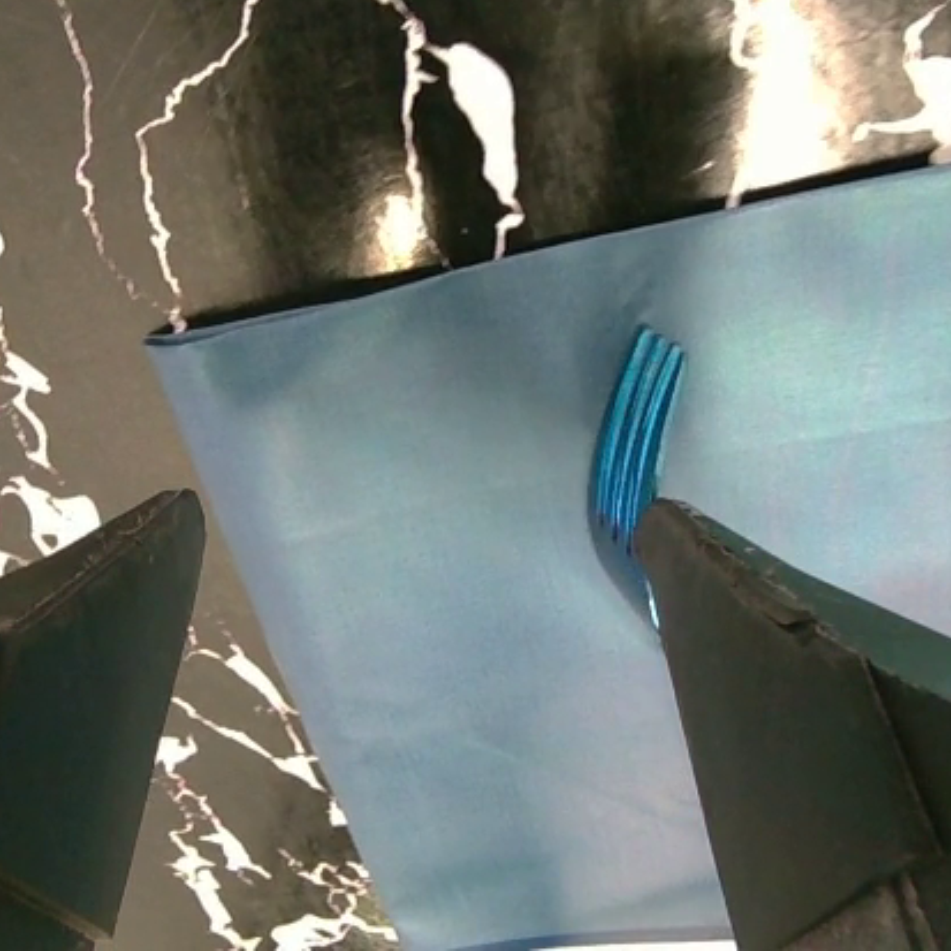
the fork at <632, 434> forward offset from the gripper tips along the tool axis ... 0.022 metres
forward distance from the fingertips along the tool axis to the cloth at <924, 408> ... 0.022 metres
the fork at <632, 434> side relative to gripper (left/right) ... right
